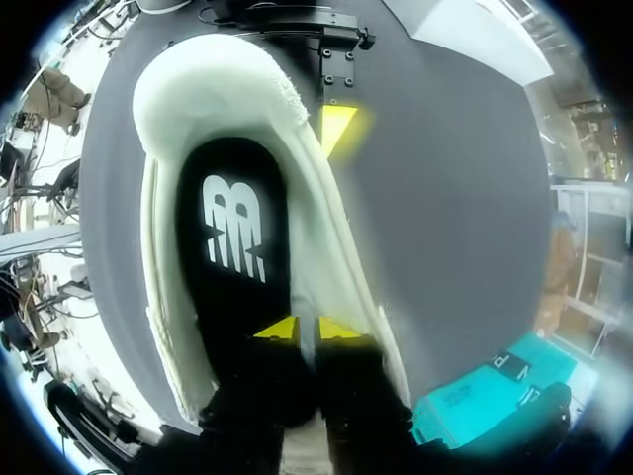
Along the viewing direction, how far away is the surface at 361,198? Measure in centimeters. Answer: Maybe 14.7 cm.
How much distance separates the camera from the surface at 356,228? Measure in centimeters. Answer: About 15.0 cm from the camera.
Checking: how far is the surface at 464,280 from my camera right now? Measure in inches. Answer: Approximately 6.4 in.
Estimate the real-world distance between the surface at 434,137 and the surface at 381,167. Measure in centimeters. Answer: About 6.6 cm, straight-line.
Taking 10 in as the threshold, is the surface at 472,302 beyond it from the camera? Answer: nope
